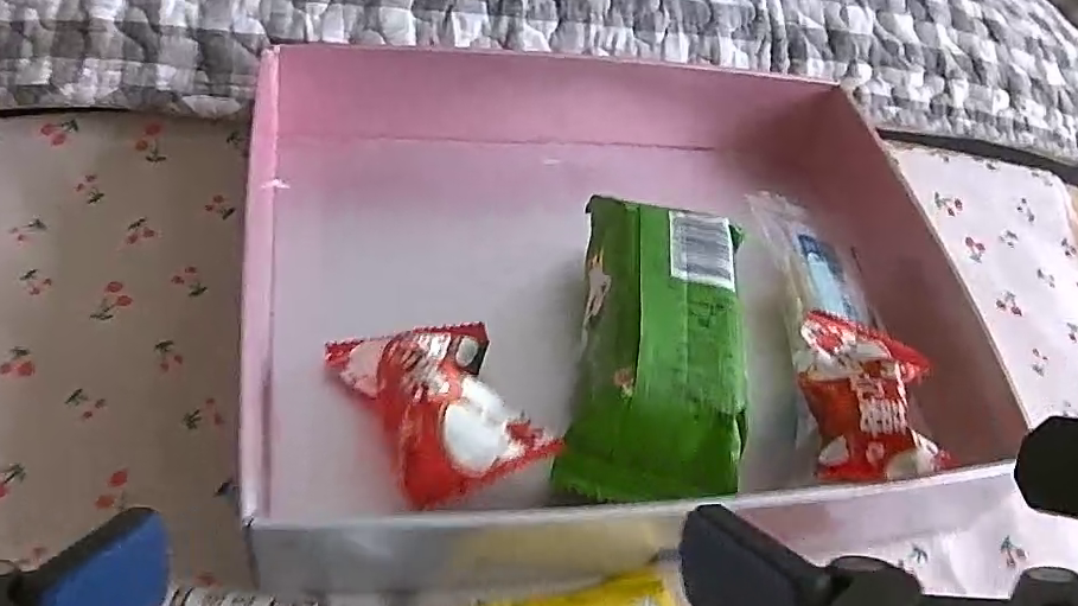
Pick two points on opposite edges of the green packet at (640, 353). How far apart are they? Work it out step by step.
Physical size: about 4.9 cm
Endpoints: (583, 346), (744, 367)
Apparent size = sqrt((744 - 583)^2 + (367 - 346)^2) = 162 px
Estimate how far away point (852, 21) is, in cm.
39.2
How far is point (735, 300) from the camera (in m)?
0.263
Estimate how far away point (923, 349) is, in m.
0.300
